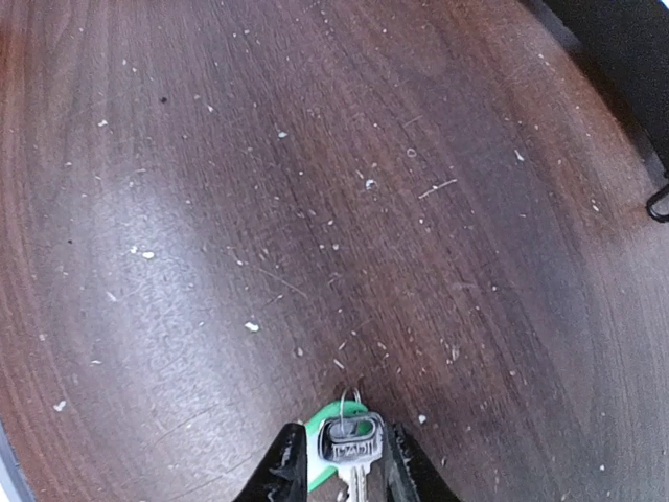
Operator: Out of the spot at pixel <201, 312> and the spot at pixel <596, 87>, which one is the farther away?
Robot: spot at pixel <596, 87>
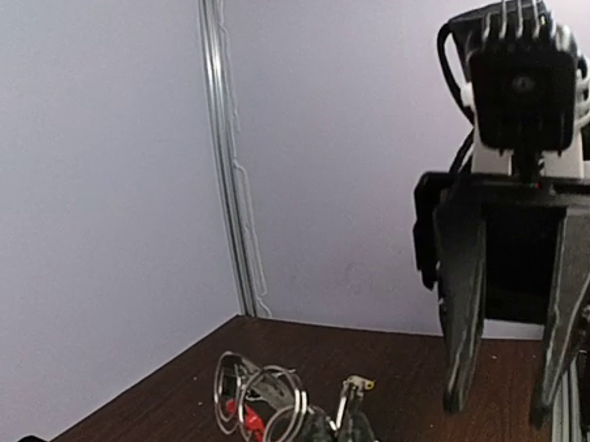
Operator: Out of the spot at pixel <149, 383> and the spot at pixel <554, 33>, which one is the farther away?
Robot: spot at pixel <149, 383>
